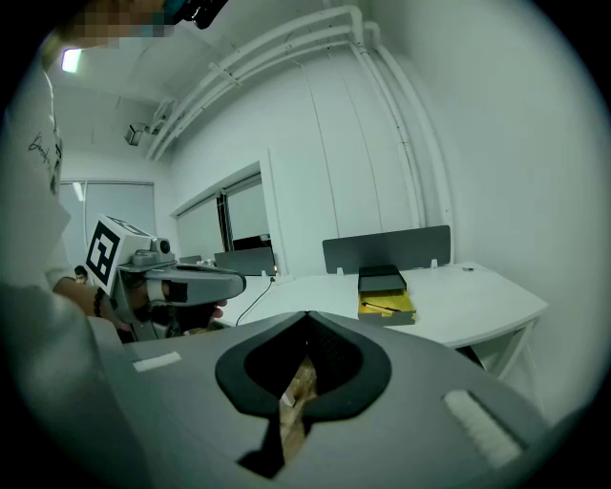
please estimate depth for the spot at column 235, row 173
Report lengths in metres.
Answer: around 1.302 metres
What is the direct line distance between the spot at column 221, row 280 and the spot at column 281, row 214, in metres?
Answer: around 1.089 metres
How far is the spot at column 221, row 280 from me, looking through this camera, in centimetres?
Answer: around 13.0 centimetres
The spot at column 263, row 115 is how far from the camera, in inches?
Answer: around 44.3 inches
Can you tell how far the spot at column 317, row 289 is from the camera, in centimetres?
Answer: around 79.1 centimetres
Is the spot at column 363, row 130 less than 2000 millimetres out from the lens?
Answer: yes
